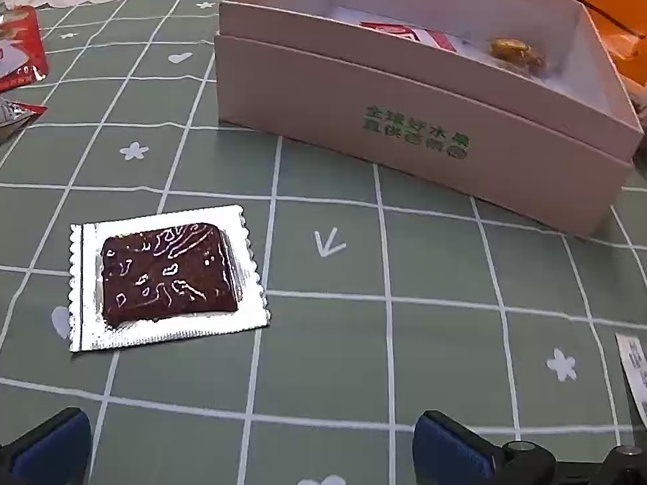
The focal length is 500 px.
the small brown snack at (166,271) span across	4.8 centimetres
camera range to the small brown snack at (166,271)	18.4 centimetres
